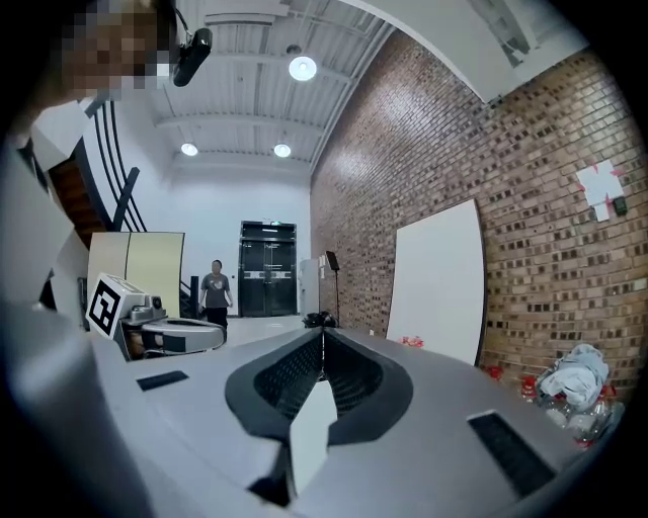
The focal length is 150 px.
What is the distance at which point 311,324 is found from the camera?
3295mm

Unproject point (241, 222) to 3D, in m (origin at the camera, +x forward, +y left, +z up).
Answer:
(4.746, 2.795, 1.151)

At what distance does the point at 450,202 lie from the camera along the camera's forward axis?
42.98 inches

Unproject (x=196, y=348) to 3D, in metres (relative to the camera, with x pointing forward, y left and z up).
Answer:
(0.122, 0.138, -0.101)

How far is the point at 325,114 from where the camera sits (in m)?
3.556

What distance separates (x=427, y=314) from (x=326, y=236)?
124.88 inches

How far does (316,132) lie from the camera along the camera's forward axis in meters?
3.939

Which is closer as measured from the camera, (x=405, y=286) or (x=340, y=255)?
(x=405, y=286)

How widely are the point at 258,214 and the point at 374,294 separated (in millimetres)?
4592

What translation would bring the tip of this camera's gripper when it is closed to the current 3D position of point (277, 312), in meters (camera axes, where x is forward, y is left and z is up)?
(4.802, 1.563, -1.859)

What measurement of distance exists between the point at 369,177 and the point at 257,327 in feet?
14.042

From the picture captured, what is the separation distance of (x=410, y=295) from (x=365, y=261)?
111.2 cm

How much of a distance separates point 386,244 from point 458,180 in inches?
43.56

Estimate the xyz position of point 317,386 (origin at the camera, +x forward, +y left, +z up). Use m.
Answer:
(0.526, 0.028, -0.551)

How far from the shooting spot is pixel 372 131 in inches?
81.83

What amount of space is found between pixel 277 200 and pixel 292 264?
2371 mm

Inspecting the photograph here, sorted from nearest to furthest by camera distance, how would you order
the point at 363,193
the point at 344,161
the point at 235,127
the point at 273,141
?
1. the point at 363,193
2. the point at 344,161
3. the point at 235,127
4. the point at 273,141

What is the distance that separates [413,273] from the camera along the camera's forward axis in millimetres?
1314

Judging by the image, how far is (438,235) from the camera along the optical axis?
1.124 meters

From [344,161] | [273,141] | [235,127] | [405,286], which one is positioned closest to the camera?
[405,286]

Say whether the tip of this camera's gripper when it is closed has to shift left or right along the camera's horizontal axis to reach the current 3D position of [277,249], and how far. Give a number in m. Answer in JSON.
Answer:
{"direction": "left", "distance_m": 1.589}

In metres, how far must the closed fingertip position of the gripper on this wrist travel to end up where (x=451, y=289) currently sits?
1.276

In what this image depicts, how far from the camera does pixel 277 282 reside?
503.2 centimetres

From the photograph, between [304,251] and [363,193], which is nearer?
[363,193]

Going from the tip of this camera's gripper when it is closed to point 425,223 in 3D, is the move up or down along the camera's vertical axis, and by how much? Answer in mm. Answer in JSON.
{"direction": "up", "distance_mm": 366}

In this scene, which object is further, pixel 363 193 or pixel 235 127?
pixel 235 127

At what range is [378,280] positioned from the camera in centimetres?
203.8
